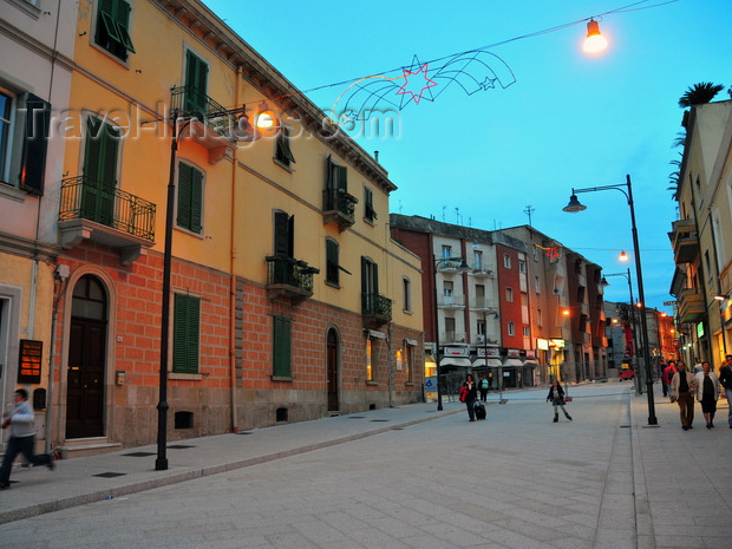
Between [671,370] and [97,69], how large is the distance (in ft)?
88.6

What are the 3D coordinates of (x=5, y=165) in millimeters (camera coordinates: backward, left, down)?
(-11866, 6809, -2050)

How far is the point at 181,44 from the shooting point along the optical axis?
17063 millimetres

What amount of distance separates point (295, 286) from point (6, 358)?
10.7 m

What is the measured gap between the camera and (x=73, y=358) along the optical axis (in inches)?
513

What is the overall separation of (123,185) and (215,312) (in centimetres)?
467

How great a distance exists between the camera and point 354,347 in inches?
1057

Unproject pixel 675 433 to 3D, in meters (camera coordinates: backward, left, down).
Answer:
(-15.04, -7.34, 3.78)

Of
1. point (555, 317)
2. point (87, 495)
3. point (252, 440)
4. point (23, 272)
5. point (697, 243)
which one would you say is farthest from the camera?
point (555, 317)

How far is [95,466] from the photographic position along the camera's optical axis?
441 inches

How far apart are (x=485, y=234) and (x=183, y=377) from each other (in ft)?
157

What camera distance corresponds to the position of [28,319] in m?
11.8

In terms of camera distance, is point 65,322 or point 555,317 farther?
point 555,317

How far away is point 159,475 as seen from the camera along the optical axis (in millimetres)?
10242

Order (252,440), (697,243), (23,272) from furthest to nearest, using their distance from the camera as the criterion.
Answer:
(697,243) > (252,440) > (23,272)

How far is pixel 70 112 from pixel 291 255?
9.92 metres

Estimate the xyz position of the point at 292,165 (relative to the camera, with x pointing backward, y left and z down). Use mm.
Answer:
(-22820, 2668, -3926)

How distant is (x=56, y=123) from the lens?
41.7 feet

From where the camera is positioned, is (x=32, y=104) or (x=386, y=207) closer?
(x=32, y=104)

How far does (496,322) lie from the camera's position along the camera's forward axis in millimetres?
59993

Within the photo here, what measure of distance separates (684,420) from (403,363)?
17499 millimetres

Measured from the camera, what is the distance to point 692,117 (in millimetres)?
26410

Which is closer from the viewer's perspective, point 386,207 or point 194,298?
point 194,298
